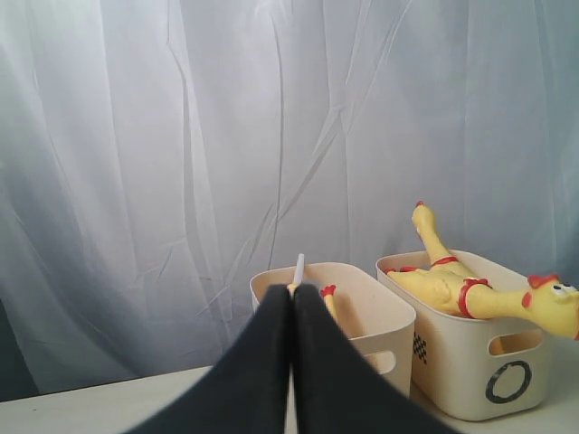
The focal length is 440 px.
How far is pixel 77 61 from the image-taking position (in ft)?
2.36

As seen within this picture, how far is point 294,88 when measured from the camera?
0.79 m

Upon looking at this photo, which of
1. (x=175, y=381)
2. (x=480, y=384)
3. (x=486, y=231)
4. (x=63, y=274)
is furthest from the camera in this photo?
(x=486, y=231)

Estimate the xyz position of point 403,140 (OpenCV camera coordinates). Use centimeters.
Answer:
(21.7, -10.6, 84.7)

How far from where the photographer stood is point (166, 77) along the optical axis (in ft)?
2.44

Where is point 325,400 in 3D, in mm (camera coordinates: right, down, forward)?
(5, 30, 67)

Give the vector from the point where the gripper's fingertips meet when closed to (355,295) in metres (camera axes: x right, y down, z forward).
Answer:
(0.102, 0.122, 0.575)

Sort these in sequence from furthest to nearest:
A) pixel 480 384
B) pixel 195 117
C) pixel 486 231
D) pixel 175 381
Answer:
pixel 486 231, pixel 195 117, pixel 175 381, pixel 480 384

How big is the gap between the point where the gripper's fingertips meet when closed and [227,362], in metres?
0.04

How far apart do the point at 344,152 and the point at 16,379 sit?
77.8 centimetres

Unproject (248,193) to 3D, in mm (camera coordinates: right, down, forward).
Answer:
(-73, -4, 813)

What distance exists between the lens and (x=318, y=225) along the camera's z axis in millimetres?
854

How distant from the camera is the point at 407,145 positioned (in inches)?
33.50

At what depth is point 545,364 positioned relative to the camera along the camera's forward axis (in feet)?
1.76

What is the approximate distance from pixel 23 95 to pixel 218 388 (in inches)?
31.20

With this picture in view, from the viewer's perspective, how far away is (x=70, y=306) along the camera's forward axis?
0.85m

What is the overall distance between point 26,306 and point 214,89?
54.1 cm

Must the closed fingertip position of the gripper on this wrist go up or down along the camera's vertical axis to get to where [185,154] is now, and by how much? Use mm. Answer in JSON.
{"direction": "up", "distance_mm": 105}

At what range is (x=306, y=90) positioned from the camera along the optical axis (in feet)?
2.59

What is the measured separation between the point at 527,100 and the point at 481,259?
0.36 metres

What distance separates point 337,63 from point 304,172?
0.660ft

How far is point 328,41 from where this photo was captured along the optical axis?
0.78 m

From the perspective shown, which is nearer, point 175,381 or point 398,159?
point 175,381

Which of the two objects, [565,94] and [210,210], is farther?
[565,94]

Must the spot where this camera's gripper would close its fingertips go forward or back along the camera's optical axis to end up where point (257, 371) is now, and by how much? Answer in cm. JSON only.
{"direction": "back", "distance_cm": 4.4}

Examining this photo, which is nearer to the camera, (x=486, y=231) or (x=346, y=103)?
(x=346, y=103)

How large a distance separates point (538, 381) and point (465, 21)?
60.3 cm
